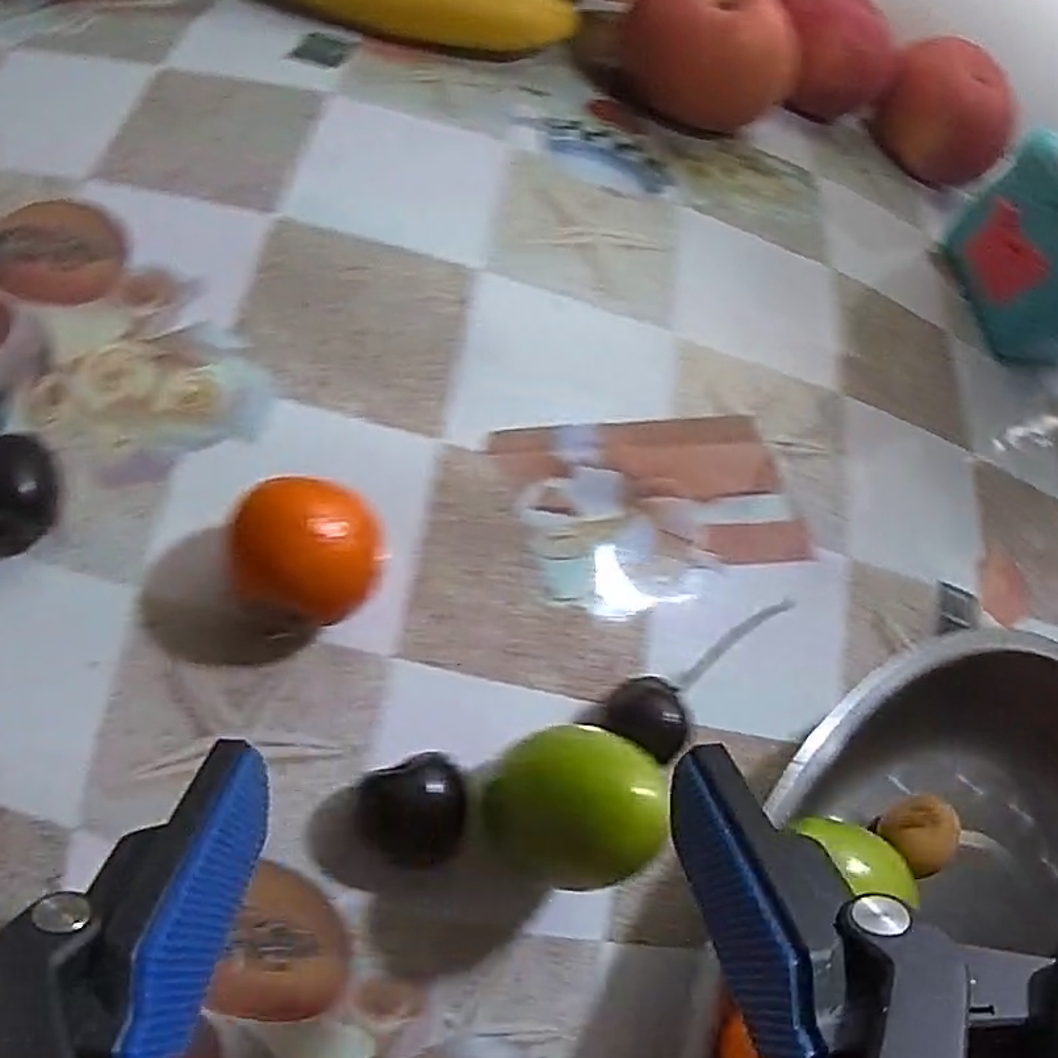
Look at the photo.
Q: Which side should I shove the bowl at (945, 694) from, right or left, so it slides out of the frame across the more distant side edge?
[A] right
[B] left
A: A
Q: Setting something down next to the green fruit at (575, 824) but not between the mandarin at (306, 547) and the green fruit at (575, 824), which side of the green fruit at (575, 824) should it go, right or left?
[A] left
[B] right
A: B
Q: If this photo were mirrored by mistake, on which side of the green fruit at (575, 824) would the dark plum appear, right or left?
[A] right
[B] left
A: A
Q: If the photo is cropped starting at the upper edge, would the mandarin at (306, 547) be removed before the green fruit at (575, 824)?
[A] yes
[B] no
A: A
